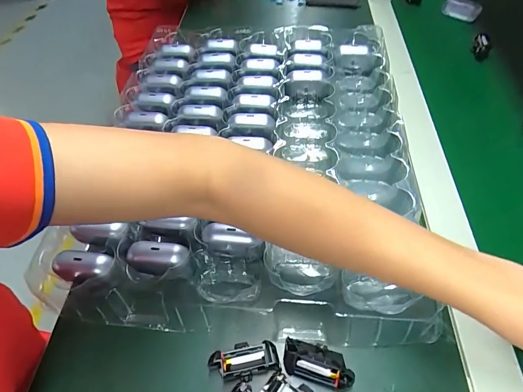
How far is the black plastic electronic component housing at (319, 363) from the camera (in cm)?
26.2
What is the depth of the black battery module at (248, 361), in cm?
26.8
